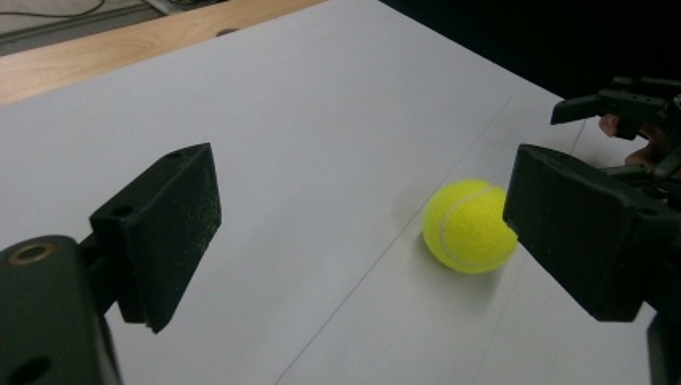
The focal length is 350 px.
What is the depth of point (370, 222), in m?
0.272
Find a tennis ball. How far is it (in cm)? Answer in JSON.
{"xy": [471, 241], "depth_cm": 22.0}
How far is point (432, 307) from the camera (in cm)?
23.7
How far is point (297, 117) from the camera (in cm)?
33.2
